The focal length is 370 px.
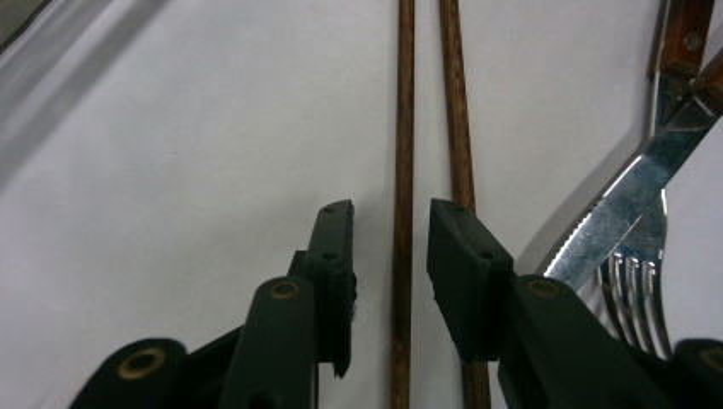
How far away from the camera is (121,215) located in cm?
11.3

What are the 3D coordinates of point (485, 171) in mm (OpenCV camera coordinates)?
(42, -11, 125)

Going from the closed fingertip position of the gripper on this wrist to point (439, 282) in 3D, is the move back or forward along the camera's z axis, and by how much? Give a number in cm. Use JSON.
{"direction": "back", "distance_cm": 2.2}

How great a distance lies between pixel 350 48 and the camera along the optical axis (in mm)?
123

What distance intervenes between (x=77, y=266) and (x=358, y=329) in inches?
3.47

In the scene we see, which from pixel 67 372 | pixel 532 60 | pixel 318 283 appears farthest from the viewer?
pixel 532 60

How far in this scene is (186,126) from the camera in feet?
0.381

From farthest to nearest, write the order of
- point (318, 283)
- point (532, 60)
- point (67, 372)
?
1. point (532, 60)
2. point (67, 372)
3. point (318, 283)

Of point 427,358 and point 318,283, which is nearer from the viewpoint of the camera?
point 318,283

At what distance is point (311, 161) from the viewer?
0.120m

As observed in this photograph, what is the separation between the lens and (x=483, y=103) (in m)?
0.127

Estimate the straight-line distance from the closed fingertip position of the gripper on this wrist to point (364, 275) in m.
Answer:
0.019

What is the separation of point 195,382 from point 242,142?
7.6cm

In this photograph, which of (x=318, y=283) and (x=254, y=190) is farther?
(x=254, y=190)

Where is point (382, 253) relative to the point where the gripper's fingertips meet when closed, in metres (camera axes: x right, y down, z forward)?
(-0.003, 0.008, 0.007)

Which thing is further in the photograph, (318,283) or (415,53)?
(415,53)

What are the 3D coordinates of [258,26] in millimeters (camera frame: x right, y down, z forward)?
(-34, -58, 120)

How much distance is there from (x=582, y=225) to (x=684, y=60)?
66mm

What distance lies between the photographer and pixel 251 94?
0.119 meters

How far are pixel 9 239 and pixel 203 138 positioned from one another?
0.064 meters

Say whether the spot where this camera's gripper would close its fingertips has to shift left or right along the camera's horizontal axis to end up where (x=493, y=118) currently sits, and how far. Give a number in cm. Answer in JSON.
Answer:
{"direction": "right", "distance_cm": 3.6}

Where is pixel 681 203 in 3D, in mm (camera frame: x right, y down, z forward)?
(115, 0, 132)

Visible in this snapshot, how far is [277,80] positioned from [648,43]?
0.440 ft

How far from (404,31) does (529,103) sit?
0.163 ft

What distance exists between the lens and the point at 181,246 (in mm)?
114

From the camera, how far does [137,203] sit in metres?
0.114

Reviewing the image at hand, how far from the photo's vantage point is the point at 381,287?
0.120 meters
